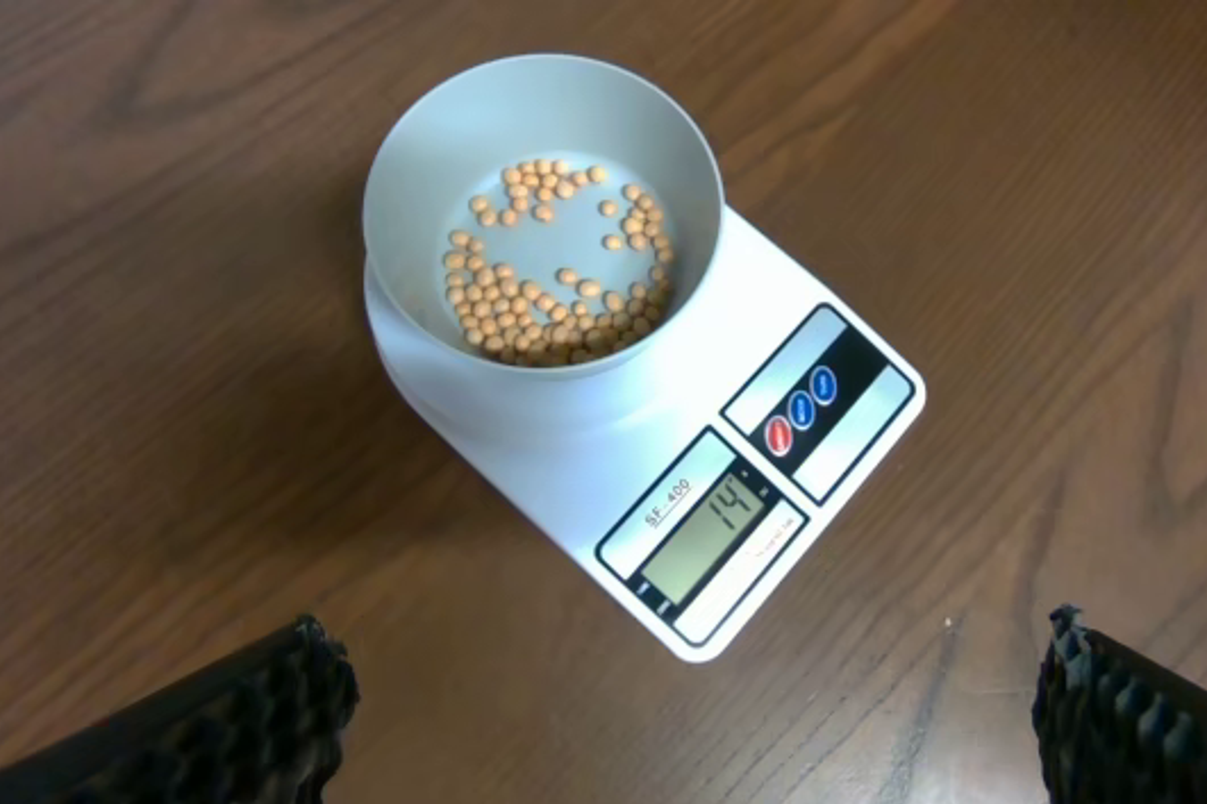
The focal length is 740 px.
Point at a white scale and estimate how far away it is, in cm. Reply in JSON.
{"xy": [758, 296], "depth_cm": 31.0}
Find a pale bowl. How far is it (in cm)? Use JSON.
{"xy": [419, 157], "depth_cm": 26.0}
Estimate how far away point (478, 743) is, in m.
0.277
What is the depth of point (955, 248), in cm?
34.8
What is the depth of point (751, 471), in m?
0.294
